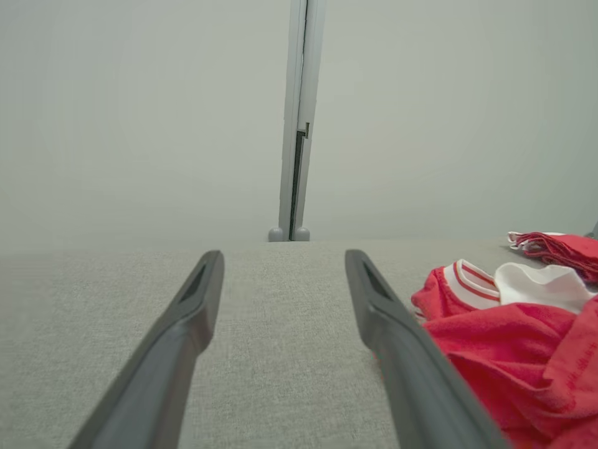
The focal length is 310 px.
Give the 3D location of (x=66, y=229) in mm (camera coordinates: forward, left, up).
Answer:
(703, 553, -11)

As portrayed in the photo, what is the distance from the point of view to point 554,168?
88.4cm

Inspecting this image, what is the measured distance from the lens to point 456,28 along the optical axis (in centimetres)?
68.6

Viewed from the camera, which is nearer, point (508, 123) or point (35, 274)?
point (35, 274)

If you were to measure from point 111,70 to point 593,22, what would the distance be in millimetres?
1112

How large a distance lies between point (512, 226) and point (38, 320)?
1.132m

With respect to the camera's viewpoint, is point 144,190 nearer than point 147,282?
No

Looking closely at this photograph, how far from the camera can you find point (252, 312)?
296 mm

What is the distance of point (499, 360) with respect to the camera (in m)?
0.209

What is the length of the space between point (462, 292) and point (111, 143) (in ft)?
2.325

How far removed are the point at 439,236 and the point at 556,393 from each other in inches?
32.23

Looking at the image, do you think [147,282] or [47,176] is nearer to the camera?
[147,282]

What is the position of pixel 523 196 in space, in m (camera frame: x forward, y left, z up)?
(0.909, -0.668, 0.083)

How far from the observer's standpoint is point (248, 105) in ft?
2.207

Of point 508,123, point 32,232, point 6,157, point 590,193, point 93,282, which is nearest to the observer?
point 93,282

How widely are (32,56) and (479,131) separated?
100.8cm

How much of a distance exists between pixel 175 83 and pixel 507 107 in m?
0.798

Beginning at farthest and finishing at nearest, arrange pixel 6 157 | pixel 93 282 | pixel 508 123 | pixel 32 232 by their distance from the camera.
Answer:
pixel 508 123, pixel 32 232, pixel 6 157, pixel 93 282

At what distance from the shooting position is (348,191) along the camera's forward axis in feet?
2.647

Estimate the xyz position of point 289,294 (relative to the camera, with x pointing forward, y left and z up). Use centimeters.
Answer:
(32.8, 1.0, -7.5)

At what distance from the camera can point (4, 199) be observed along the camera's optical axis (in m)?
0.647

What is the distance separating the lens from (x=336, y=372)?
23.8 cm

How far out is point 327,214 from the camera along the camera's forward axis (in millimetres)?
825
